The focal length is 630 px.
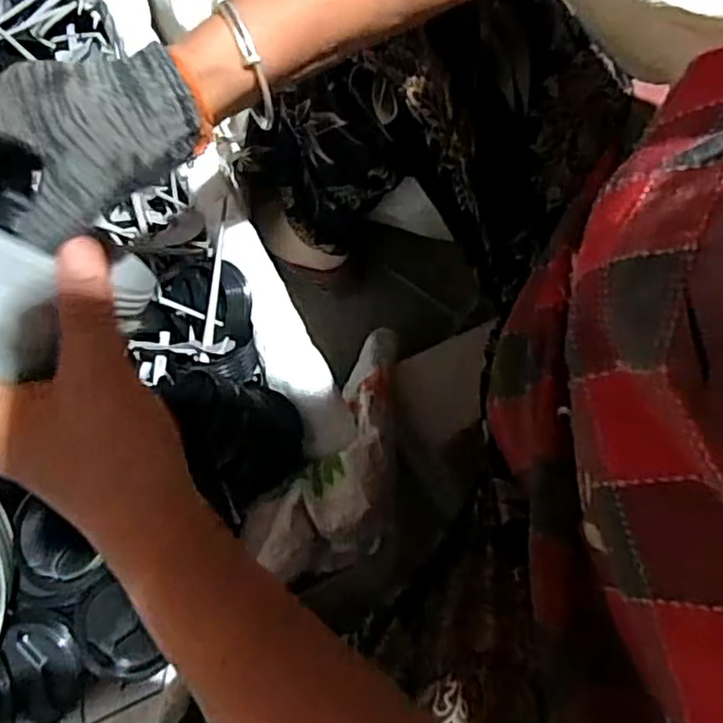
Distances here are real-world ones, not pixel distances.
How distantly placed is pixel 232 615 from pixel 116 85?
213 mm

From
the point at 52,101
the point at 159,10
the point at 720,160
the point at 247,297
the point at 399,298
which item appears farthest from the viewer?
the point at 399,298

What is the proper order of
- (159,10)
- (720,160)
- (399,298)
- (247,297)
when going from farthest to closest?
1. (399,298)
2. (159,10)
3. (247,297)
4. (720,160)

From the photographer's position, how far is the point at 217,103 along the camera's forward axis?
26.4 centimetres

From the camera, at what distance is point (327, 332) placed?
2.468 feet

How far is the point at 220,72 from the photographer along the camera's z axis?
25.6 centimetres

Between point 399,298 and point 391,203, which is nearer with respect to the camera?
point 391,203

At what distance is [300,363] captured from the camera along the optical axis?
0.52m

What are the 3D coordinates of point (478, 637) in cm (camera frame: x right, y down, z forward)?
(5.2, 13.2, 36.2)

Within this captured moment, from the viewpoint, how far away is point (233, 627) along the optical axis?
0.24 meters

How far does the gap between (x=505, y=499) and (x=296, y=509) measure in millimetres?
146

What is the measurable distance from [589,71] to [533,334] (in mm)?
170

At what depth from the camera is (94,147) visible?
0.772 ft

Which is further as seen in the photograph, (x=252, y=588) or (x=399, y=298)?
(x=399, y=298)

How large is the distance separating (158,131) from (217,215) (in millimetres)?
266

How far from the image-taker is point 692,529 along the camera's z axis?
0.753 ft

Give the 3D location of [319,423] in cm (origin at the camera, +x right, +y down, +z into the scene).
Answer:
(-3.7, 4.4, 50.8)

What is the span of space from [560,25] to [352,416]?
0.30 meters

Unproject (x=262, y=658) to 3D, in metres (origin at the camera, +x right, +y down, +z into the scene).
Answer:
(-0.038, 0.102, 0.243)

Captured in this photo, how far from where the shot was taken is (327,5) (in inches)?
10.75

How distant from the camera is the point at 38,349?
22.6 centimetres

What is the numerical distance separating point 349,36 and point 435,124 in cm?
12.7
